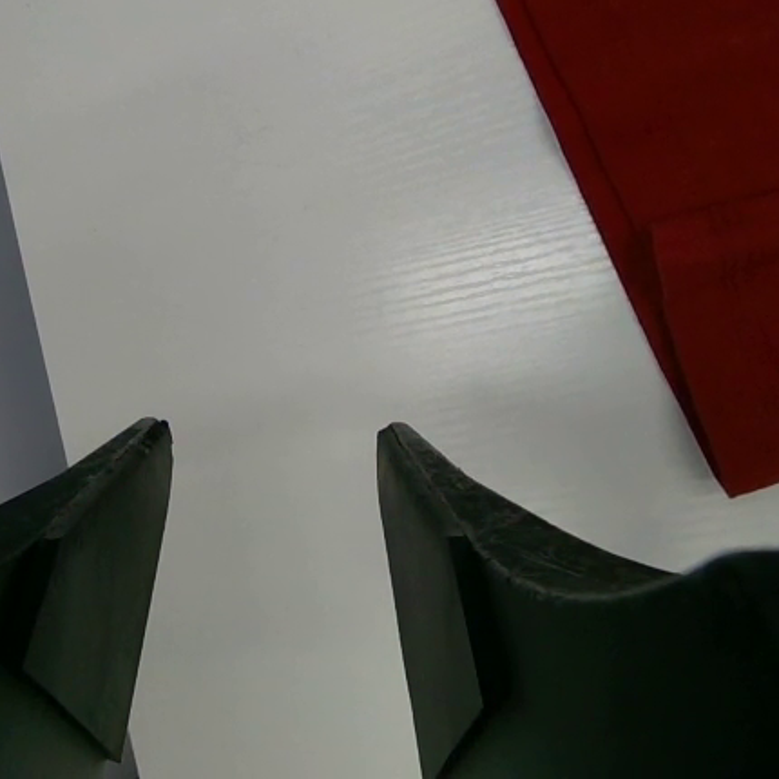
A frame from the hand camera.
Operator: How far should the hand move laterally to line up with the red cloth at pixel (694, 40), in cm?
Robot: 13.6 to the right
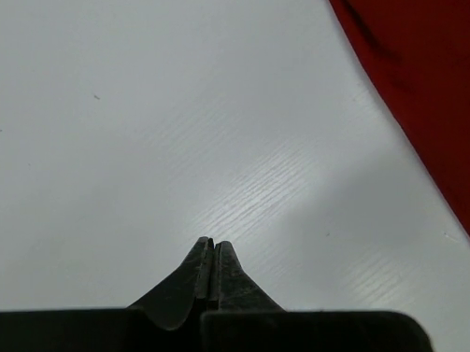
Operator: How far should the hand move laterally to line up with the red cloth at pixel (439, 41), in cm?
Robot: 15.1 to the right
